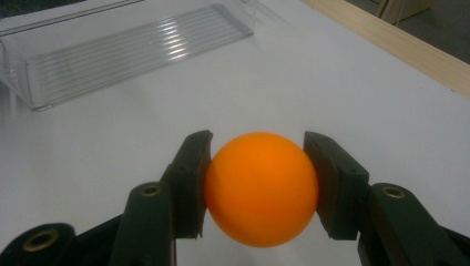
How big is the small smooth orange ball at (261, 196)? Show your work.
Physical span ≈ 3.7 cm
Endpoints: (261, 133), (261, 246)
Apparent span = 246 - 133 = 113 px
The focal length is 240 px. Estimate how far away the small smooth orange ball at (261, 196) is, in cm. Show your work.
Depth = focal length × physical span / apparent span = 240 × 3.7 / 113 = 7.9 cm
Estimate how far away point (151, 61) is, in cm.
26.6
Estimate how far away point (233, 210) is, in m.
0.075
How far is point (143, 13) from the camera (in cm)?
32.3
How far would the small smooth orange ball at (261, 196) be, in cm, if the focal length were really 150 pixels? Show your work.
Depth = focal length × physical span / apparent span = 150 × 3.7 / 113 = 4.9 cm
